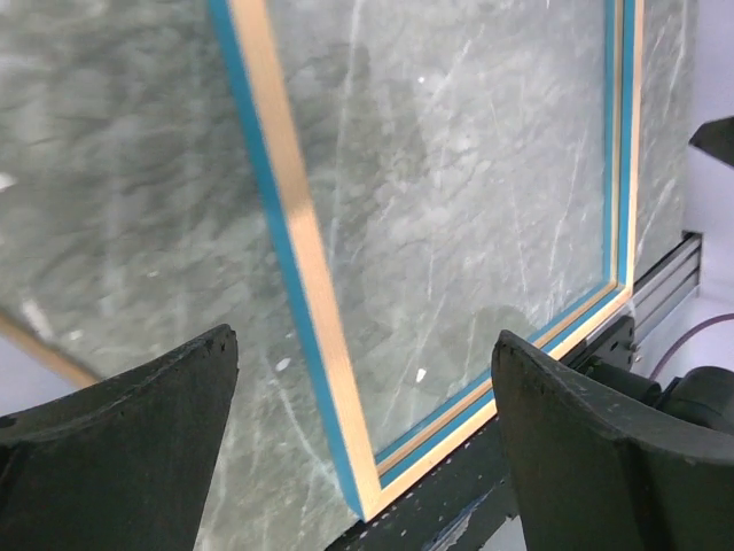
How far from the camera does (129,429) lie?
88 mm

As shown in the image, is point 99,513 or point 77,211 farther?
point 77,211

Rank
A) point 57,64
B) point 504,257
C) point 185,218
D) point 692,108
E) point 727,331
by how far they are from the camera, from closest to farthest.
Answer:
point 57,64 < point 185,218 < point 504,257 < point 692,108 < point 727,331

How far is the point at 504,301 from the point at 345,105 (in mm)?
196

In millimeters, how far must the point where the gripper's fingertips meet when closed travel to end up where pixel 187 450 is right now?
58

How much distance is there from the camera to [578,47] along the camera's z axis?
1.180ft

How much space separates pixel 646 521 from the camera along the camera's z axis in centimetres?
6.1

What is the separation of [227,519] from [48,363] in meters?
0.126

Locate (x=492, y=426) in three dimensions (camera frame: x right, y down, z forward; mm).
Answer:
(102, 122, 395)

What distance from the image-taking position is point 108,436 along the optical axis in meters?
0.081

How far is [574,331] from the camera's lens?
421 mm

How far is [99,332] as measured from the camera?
0.658ft

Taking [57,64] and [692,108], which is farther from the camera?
[692,108]

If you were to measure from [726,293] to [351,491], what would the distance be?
56.8cm

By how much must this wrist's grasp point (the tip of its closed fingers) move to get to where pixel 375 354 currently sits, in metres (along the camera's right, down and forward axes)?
(0.006, 0.029, 0.149)

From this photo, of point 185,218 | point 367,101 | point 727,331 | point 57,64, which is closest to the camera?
point 57,64

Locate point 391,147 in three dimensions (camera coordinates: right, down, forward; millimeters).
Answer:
(14, -70, 272)

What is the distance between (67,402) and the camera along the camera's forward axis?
0.090 meters

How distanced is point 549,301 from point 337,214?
0.766 feet

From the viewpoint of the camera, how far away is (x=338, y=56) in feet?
0.788

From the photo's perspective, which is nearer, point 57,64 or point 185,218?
point 57,64

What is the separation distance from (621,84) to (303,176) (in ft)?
1.039

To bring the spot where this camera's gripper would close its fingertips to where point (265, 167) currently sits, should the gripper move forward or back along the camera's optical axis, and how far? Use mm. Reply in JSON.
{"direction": "forward", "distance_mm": 66}

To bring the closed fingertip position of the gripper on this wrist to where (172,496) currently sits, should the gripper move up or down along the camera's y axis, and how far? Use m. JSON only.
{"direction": "down", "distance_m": 0.028}

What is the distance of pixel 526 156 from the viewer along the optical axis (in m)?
0.349

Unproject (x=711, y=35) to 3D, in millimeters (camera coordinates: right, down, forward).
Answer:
(366, -255, 508)
